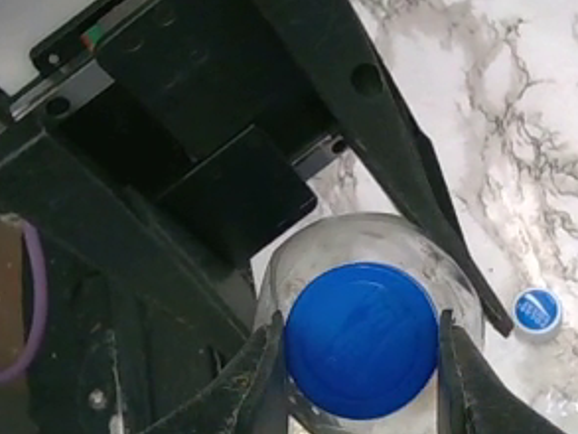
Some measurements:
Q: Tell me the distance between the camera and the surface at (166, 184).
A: 23.5 centimeters
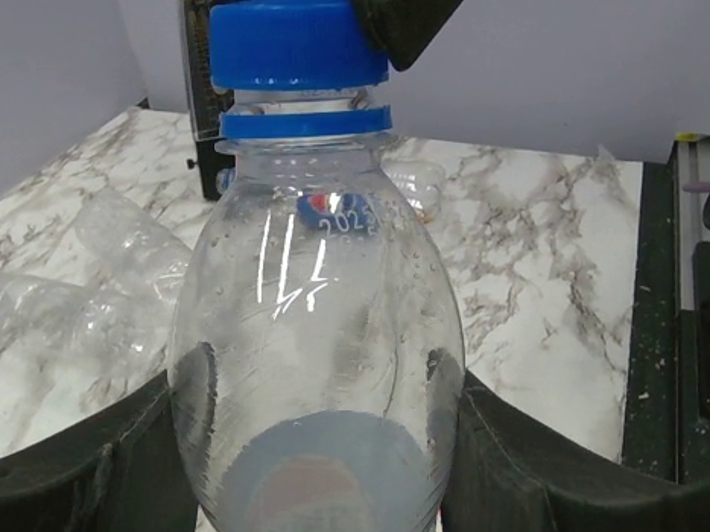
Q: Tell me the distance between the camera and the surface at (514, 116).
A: 73.3 centimeters
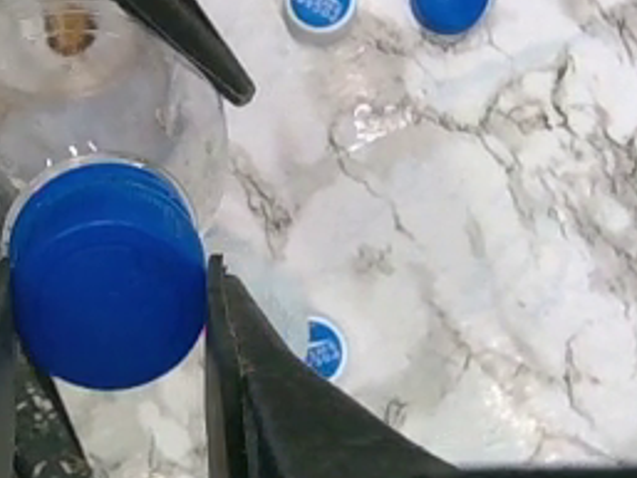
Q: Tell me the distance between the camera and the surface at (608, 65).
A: 41.1 centimeters
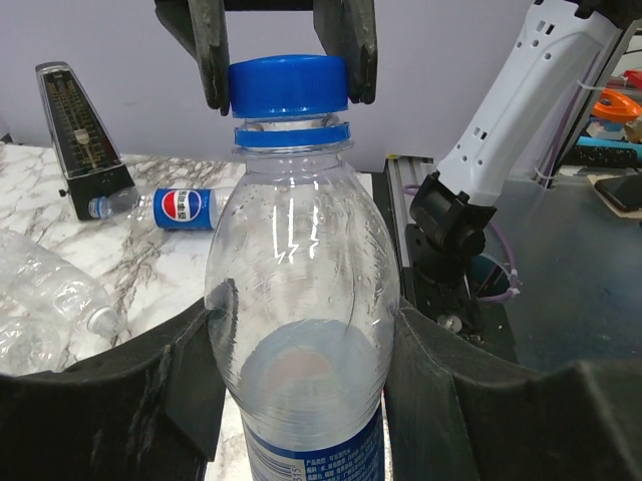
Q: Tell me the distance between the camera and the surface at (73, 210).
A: 59.7 centimeters
